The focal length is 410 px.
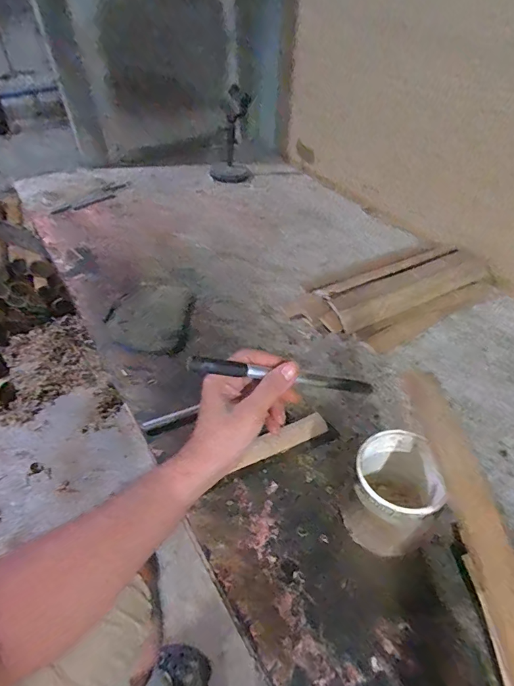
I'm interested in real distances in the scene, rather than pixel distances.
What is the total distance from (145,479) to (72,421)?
93.5 centimetres

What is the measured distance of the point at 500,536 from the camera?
0.316m

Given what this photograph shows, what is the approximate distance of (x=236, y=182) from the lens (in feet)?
3.788

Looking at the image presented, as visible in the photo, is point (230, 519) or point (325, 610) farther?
point (230, 519)

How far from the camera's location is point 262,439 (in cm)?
53.7

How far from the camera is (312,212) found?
3.420ft

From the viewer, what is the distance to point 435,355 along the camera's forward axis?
68.5 cm

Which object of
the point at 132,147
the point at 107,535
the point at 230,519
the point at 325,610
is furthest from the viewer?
the point at 132,147

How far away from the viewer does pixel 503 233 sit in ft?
2.605

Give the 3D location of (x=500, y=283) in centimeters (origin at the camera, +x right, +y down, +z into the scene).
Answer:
(49.4, -11.8, 81.5)

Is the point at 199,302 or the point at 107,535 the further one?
the point at 199,302

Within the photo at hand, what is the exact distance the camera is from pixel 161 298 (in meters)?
0.759

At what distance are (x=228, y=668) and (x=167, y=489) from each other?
2.177 ft

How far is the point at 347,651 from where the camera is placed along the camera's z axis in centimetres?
37.5

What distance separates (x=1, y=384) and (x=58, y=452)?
0.301 meters

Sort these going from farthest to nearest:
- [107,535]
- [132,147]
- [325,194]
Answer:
[132,147], [325,194], [107,535]

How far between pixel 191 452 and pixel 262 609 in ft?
0.629

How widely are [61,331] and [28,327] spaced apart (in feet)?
0.604

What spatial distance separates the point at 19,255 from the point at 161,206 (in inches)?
19.84

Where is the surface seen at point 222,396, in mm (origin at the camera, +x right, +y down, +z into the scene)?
(-31, 51, 378)

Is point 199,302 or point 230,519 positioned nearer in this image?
point 230,519

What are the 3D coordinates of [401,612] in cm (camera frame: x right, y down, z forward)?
(15.1, 28.2, 39.7)

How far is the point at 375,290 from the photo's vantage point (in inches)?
29.12
